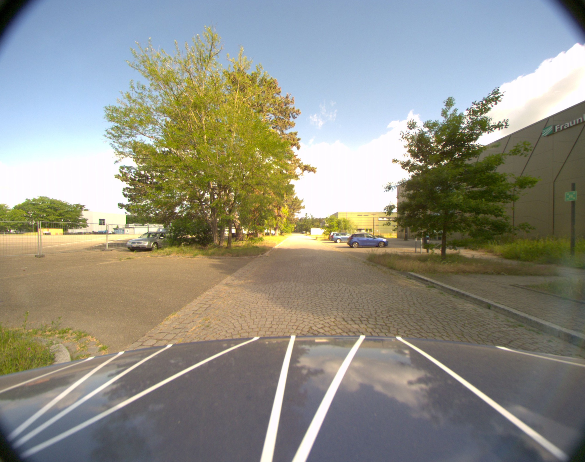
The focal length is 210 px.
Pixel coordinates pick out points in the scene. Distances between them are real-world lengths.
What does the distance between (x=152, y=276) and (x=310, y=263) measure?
6727mm

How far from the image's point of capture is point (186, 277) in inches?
291

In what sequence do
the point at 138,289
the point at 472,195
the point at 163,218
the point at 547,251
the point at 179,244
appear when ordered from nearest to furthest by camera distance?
the point at 138,289, the point at 472,195, the point at 547,251, the point at 179,244, the point at 163,218

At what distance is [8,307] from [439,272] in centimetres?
1186

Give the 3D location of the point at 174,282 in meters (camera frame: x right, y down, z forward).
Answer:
(-3.88, 1.59, 6.69)

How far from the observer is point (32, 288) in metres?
5.90

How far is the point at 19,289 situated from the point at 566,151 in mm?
29291

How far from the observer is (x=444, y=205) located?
309 inches

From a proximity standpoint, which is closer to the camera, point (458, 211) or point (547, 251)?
point (458, 211)

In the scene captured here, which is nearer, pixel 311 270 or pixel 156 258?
pixel 311 270

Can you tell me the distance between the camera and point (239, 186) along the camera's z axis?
10.3 meters

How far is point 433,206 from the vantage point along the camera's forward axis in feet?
27.5

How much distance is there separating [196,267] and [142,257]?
237 inches

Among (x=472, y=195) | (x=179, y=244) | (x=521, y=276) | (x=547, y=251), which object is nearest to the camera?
(x=521, y=276)

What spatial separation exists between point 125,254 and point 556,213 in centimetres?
3079

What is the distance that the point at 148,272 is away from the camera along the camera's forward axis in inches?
320

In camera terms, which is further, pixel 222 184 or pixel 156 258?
pixel 156 258

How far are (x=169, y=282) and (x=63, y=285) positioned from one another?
3072 mm

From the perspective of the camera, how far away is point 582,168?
13.7 meters

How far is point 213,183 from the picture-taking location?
11.3m

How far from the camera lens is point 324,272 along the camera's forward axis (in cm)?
834

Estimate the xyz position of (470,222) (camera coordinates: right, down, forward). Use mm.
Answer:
(7716, -491, 8981)

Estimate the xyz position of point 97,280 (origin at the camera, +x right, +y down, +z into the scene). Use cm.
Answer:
(-644, 157, 675)
